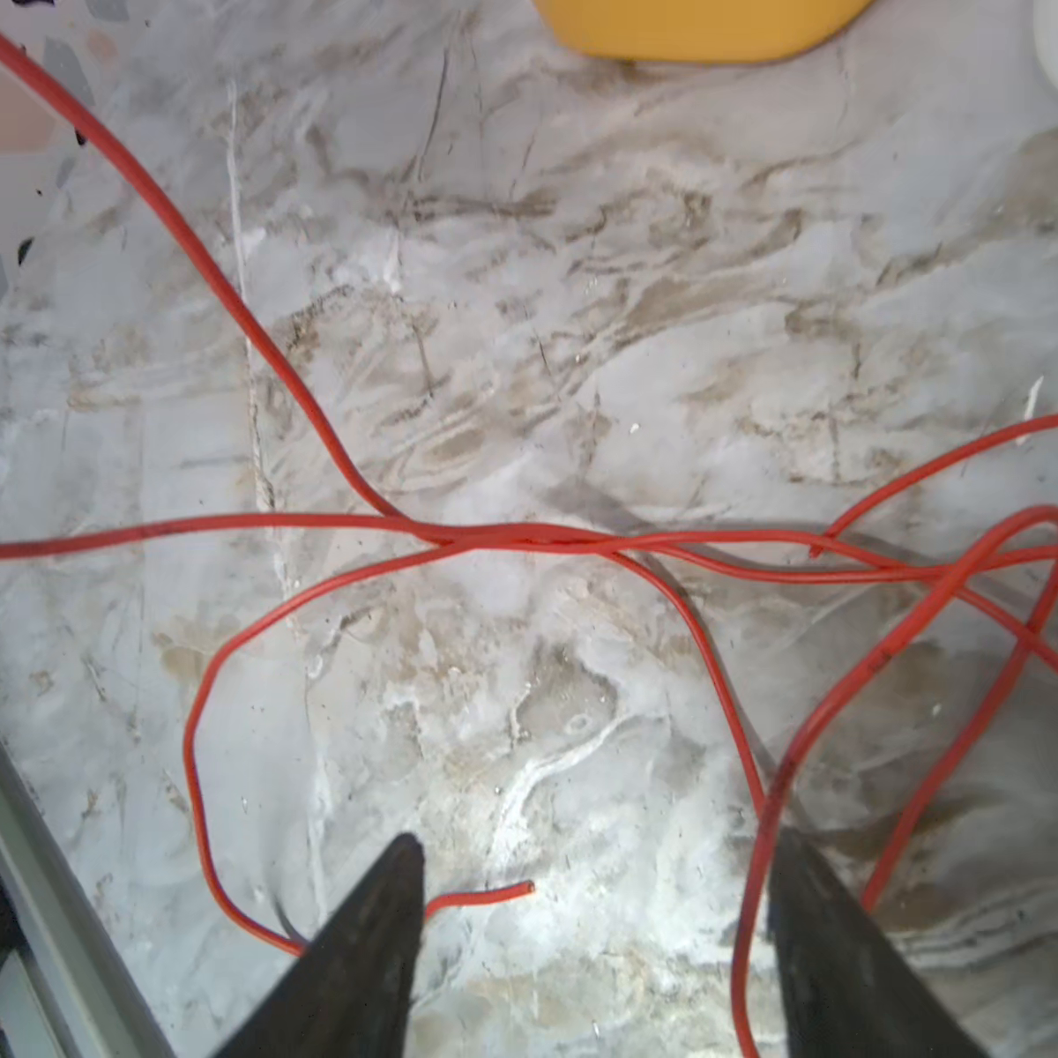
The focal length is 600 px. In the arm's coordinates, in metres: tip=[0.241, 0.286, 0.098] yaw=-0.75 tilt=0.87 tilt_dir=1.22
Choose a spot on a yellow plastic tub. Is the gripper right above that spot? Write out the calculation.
Yellow plastic tub: at (783, 34)
Going straight down, the gripper lands at: (713, 806)
Error right in the image ≈ 0.045 m
Error up in the image ≈ 0.222 m
Image right, in the arm's axes = (cos(yaw), sin(yaw)) = (cos(-0.75), sin(-0.75)) = (0.732, -0.682)
Image up, in the arm's axes = (-sin(yaw), cos(yaw)) = (0.682, 0.732)
Move = error right * image right + error up * image up = 0.045 * (0.732, -0.682) + 0.222 * (0.682, 0.732) = (0.184, 0.132) m
Target = tip + move = (0.241, 0.286) + (0.184, 0.132) = (0.425, 0.418) m
Distance to move = sqrt(0.184^2 + 0.132^2) = 0.226 m
Lined up (within 0.02 m)? 0.226 >= 0.02, so no
